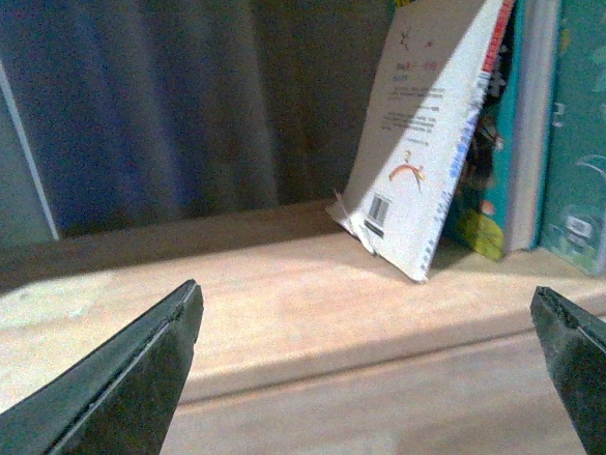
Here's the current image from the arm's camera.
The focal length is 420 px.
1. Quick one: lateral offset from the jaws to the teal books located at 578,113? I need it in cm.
The lateral move that lines the hand up with the teal books located at 578,113 is 15.5 centimeters to the right.
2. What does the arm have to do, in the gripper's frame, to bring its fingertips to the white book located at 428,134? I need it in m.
The TCP reaches the white book located at 428,134 after a tool-frame translation of 0.063 meters to the right, 0.031 meters down and 0.208 meters forward.
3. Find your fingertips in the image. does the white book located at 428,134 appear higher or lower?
In the image, the white book located at 428,134 appears higher than the fingertips.
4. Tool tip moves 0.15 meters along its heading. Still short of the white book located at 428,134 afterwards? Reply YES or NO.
YES
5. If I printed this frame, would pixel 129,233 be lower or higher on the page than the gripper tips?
Pixel 129,233 is higher in the frame.
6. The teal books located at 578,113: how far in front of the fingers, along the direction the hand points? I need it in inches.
The along-axis distance from the fingertips to the teal books located at 578,113 works out to 7.4 inches.
